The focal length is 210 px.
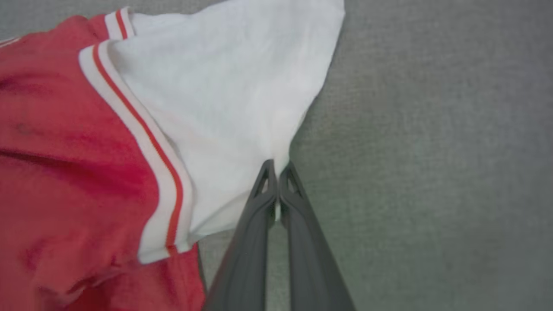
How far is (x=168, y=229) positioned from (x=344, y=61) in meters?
0.129

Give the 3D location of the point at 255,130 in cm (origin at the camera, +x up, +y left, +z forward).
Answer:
(1.2, 1.0, 10.8)

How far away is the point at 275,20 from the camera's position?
11.0cm

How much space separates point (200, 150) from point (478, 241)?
0.492 ft

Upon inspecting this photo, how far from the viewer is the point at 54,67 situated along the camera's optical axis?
0.112 m

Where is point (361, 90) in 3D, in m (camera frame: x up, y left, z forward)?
(0.033, -0.045, 0.110)

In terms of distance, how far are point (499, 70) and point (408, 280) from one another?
4.66 inches

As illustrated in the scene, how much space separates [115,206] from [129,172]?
0.073 feet

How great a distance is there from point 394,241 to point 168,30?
16.3 cm

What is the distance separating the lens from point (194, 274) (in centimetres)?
11.9

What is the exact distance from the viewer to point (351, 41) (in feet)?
0.366

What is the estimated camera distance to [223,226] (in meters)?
0.114

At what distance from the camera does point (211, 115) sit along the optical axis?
0.366ft

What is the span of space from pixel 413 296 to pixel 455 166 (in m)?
0.071

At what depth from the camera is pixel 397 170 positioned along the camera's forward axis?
0.107 metres

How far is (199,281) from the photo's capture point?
4.68 inches

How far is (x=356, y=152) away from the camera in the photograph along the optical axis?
0.109m

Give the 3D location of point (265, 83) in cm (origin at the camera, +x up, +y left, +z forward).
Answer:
(3.7, 0.5, 11.1)
